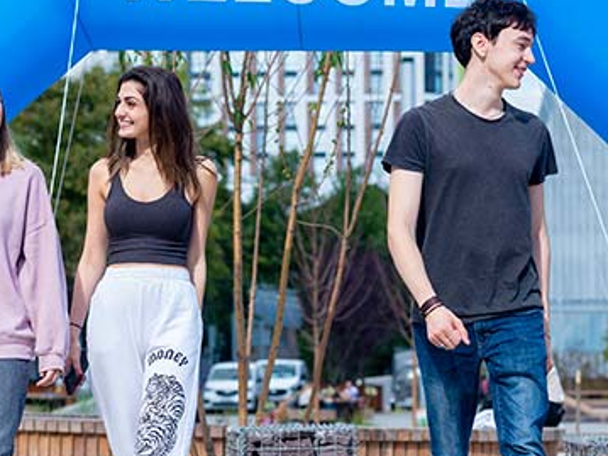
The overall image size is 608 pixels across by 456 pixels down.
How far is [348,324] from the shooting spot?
59.5 metres

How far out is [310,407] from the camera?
15773 millimetres

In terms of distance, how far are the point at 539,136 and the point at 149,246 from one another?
4.36 ft

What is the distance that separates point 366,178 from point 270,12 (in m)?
3.63

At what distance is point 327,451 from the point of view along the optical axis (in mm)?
7641

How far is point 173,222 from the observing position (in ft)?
18.6

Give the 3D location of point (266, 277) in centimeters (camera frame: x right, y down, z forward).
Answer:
(-115, 152, 5302)

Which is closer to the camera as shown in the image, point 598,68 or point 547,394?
point 547,394

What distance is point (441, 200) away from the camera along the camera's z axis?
5434 mm

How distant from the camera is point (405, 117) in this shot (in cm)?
561

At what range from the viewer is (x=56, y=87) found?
3743 cm

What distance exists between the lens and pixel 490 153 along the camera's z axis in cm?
545

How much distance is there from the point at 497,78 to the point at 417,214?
0.52m

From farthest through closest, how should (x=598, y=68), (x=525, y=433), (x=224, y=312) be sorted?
1. (x=224, y=312)
2. (x=598, y=68)
3. (x=525, y=433)

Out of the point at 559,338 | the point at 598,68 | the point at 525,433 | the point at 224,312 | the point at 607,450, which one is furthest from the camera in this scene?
the point at 559,338

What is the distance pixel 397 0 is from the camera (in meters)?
8.77

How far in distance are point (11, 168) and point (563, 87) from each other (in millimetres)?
4078

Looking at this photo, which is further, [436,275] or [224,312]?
[224,312]

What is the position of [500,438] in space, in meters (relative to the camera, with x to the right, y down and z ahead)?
(0.62, 0.67, 5.41)

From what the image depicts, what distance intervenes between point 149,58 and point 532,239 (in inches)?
269

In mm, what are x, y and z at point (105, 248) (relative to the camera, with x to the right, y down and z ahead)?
(-669, 69, 5800)

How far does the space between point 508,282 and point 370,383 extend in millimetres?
42914
